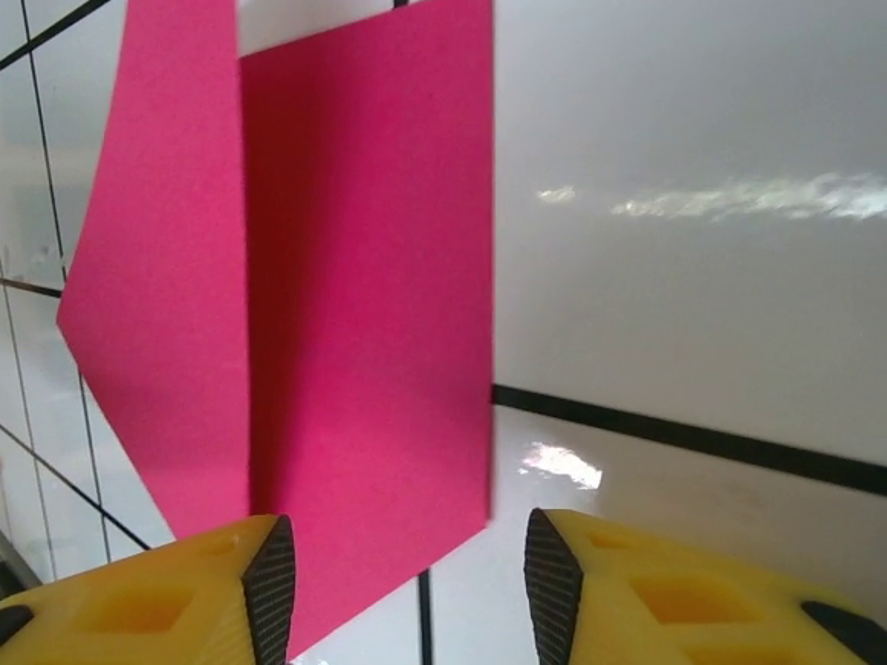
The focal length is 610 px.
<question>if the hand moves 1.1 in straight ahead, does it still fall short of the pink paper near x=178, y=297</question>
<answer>yes</answer>
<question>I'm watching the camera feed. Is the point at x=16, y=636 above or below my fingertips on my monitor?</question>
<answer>below</answer>
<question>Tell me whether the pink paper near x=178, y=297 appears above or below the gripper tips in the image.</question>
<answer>above</answer>
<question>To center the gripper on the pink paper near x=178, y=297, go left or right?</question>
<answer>left</answer>
